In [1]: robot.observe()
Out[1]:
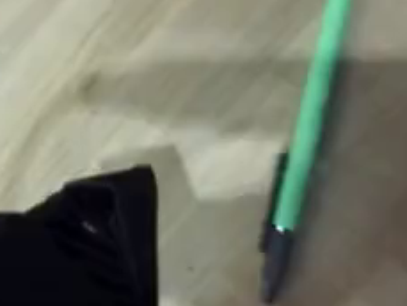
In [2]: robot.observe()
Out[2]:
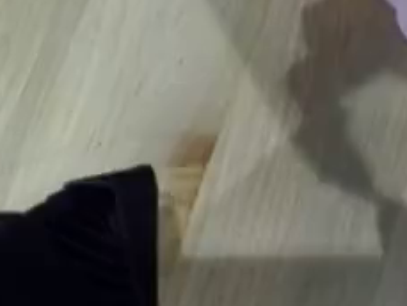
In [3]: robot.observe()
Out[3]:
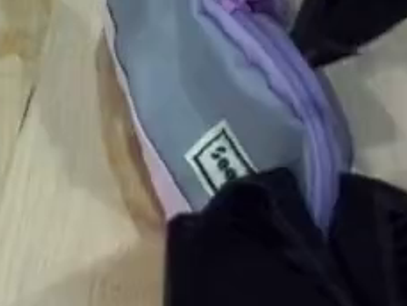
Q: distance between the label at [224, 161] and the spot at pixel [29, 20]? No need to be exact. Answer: 19 cm
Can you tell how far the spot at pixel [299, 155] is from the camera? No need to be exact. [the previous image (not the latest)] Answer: 32 cm
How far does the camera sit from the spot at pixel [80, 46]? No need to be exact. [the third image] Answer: 34 cm
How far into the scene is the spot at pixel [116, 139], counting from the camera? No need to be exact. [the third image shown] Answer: 30 cm
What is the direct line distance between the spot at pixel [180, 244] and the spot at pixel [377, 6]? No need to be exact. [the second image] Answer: 16 cm
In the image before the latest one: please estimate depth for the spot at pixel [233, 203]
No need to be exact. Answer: 31 cm
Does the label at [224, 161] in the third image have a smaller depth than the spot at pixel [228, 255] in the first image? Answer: yes
